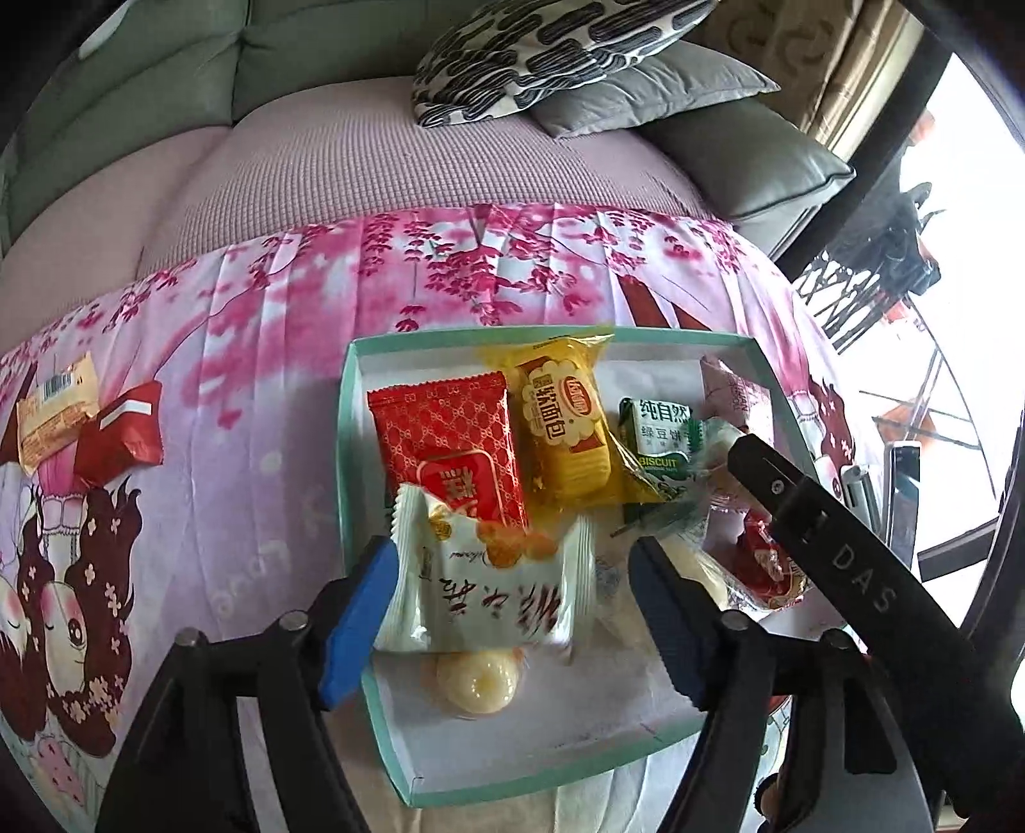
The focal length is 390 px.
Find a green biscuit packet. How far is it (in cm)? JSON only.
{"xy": [657, 436], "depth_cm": 20.8}
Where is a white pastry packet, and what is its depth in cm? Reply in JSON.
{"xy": [481, 590], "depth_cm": 14.2}
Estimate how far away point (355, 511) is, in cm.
17.9
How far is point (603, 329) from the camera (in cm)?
22.9
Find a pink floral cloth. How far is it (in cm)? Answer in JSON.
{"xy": [270, 320], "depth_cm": 22.6}
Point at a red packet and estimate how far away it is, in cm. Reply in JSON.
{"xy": [449, 442], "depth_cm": 16.5}
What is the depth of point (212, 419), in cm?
19.1
